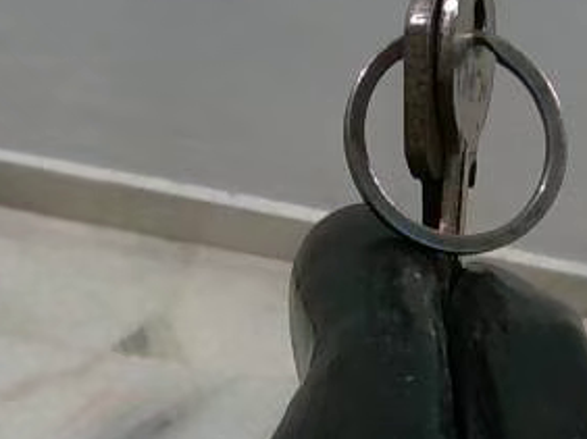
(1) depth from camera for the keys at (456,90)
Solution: about 86mm
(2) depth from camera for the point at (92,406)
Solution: about 875mm
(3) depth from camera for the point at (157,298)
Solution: about 969mm
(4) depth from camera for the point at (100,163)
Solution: about 965mm
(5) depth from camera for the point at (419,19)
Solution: about 83mm
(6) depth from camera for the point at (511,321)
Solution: about 72mm
